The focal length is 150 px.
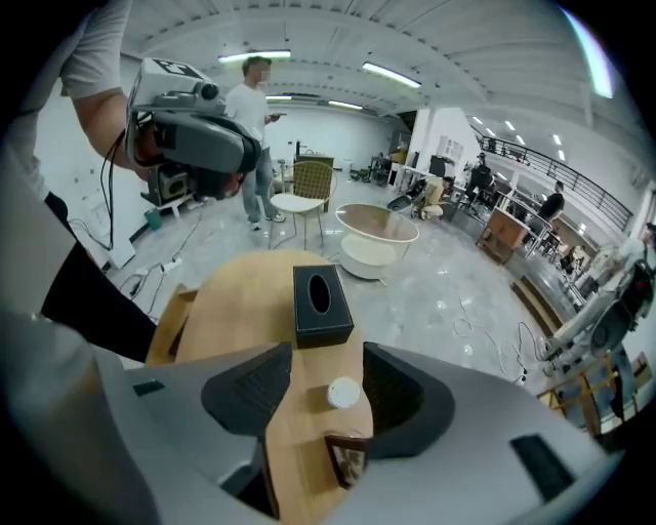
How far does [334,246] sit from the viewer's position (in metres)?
1.54

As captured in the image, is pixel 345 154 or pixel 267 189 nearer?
pixel 267 189

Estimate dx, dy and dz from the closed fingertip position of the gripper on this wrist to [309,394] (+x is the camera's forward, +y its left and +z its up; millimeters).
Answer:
(170, 31, -222)

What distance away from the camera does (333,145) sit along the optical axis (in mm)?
4957

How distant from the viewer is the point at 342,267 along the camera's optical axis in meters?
1.30

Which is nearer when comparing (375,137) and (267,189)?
(267,189)

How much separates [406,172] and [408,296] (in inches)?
159.58

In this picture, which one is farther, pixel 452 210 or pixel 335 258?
pixel 452 210

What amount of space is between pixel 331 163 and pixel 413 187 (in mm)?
1507

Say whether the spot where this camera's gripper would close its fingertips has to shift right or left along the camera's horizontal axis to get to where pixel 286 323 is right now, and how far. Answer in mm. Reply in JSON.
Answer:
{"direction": "left", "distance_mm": 103}

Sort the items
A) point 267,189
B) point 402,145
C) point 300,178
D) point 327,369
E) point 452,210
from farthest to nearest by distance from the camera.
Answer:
1. point 402,145
2. point 452,210
3. point 300,178
4. point 267,189
5. point 327,369

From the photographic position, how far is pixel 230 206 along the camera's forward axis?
2165 millimetres

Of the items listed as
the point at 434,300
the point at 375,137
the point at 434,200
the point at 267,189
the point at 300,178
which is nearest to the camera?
the point at 434,300

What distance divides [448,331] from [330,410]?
1.10 metres

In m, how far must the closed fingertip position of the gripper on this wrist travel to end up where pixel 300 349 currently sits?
0.29

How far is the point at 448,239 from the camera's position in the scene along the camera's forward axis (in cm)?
209.5

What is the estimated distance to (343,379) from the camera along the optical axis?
256 millimetres

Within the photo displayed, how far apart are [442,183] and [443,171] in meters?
1.54

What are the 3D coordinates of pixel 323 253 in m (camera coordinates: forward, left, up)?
(1.429, 0.029, 0.120)

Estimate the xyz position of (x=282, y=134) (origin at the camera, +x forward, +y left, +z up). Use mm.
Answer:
(4497, 1603, 4798)

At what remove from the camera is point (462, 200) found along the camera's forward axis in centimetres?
274.3

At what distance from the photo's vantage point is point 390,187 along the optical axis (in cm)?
412.2

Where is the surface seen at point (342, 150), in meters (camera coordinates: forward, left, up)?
(5.119, -0.631, 4.499)

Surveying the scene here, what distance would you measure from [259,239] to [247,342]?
1350 millimetres

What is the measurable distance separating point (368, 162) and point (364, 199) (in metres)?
3.89

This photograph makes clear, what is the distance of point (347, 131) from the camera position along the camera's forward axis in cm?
465.5

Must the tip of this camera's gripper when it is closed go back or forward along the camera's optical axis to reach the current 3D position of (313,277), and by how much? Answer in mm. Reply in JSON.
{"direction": "forward", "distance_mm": 305}
